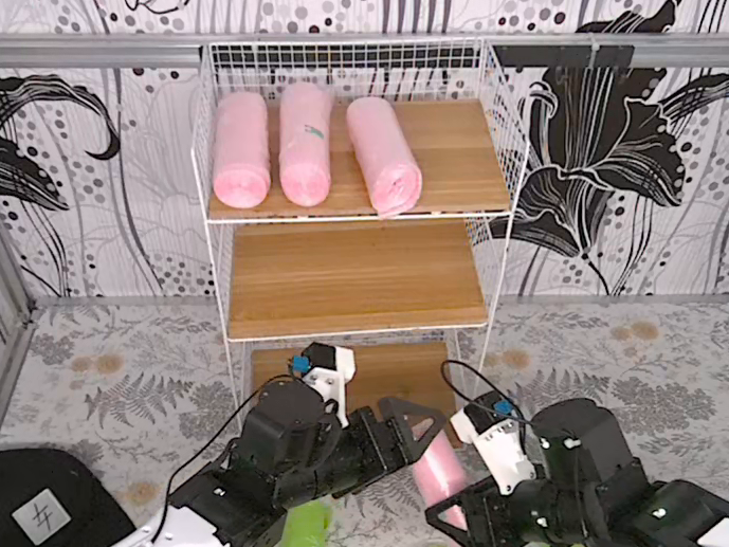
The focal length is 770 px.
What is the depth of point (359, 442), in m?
0.719
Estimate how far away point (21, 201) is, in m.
1.130
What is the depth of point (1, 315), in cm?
122.9
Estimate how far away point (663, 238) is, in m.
1.196
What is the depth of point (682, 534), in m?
0.567
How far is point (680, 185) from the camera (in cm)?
112.0
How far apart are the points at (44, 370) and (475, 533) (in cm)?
73.2
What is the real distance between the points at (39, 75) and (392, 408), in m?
0.654
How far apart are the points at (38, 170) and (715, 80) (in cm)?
92.0
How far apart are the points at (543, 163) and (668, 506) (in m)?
0.641
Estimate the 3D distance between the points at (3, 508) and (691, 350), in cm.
98.3
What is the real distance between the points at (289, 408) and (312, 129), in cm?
28.5
